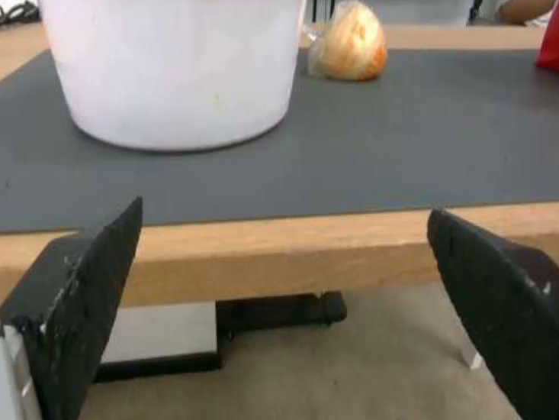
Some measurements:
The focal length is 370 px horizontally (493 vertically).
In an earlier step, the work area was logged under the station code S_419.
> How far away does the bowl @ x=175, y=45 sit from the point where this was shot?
23.3 centimeters
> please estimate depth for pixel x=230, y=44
25.0 centimeters
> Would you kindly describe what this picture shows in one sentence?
Two dark gripper fingers face a wooden-edged table with a dark grey surface, on which sit a white container and an orange-and-pale item in clear plastic.
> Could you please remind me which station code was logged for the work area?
The work area was logged under station code S_419.
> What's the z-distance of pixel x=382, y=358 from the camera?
124.0 centimeters
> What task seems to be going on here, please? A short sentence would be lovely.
The open gripper seems to be getting ready to handle items on the table.
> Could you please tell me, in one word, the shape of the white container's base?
Round
